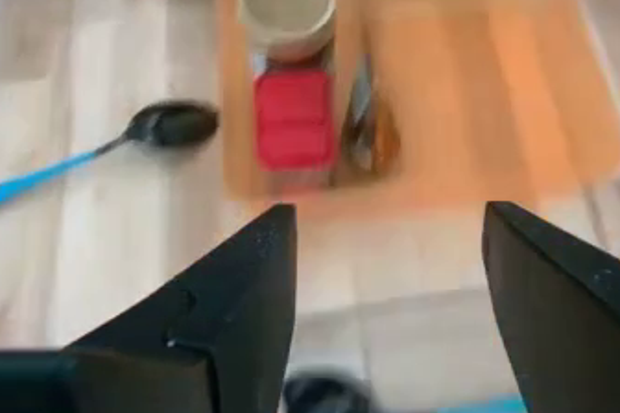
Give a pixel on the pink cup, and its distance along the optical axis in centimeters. not in the image
